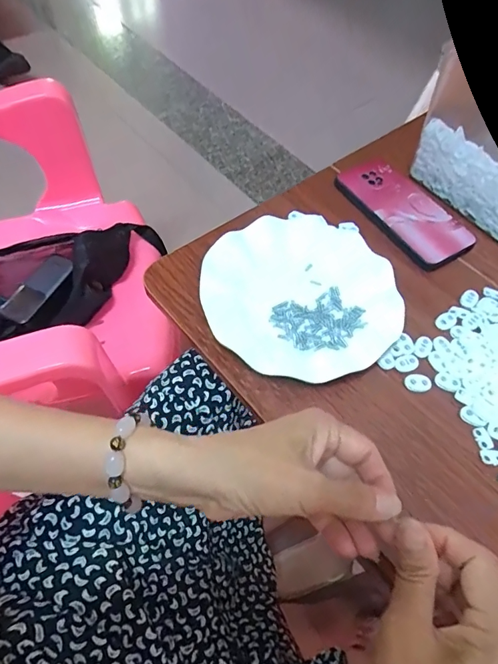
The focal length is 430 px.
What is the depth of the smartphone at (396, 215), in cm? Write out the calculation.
Edges: (353, 167), (456, 258)
Actual span parallel to the image plane ≈ 15.9 cm
Span in pixels = √((456 − 353)² + (258 − 167)²) = 137 px
Distance from the camera = focal length × actual span ÷ span in pixels = 430 × 15.9 ÷ 137 = 49.9 cm
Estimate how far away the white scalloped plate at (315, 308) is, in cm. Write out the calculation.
Edges: (198, 296), (402, 296)
Actual span parallel to the image plane ≈ 19.6 cm
Span in pixels = 402 − 198 = 204 px
Distance from the camera = focal length × actual span ÷ span in pixels = 430 × 19.6 ÷ 204 = 41.3 cm
